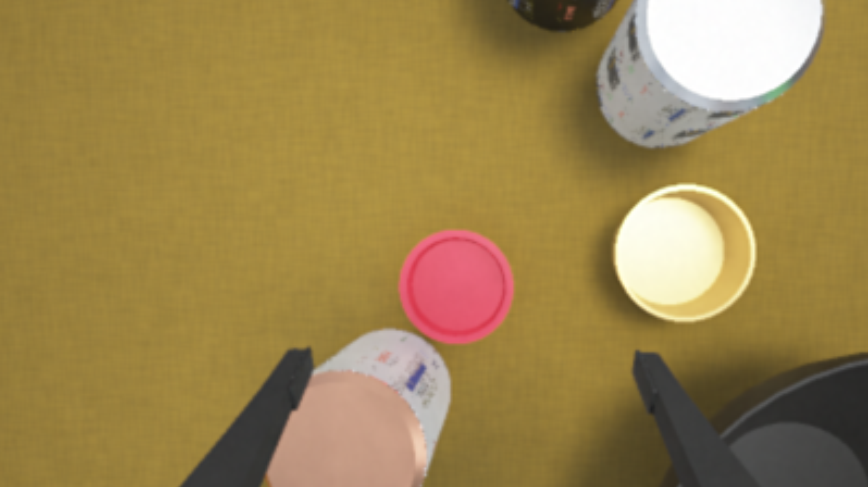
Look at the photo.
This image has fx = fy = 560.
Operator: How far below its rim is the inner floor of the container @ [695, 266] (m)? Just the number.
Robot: 0.029
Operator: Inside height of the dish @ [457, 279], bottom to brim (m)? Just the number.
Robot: 0.011
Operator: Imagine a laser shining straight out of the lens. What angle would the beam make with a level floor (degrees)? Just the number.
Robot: 82
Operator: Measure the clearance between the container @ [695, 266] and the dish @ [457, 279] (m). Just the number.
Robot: 0.058
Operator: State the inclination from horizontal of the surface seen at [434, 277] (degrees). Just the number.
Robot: 0
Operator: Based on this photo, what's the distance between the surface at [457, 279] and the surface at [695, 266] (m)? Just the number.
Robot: 0.139
